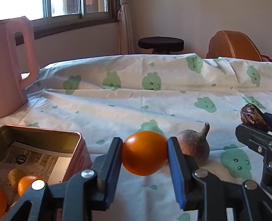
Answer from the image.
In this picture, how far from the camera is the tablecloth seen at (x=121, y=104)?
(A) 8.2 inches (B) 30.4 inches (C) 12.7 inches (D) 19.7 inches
(C) 12.7 inches
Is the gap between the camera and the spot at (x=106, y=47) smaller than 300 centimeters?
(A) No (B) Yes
(B) Yes
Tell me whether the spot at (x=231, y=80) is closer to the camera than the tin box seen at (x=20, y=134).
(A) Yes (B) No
(B) No
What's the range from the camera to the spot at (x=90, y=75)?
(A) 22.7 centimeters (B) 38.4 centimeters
(B) 38.4 centimeters
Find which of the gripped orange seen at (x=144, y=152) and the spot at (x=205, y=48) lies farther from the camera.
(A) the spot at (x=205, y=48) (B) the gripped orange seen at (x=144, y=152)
(A) the spot at (x=205, y=48)
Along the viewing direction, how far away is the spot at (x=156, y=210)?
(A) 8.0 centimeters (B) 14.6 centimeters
(B) 14.6 centimeters
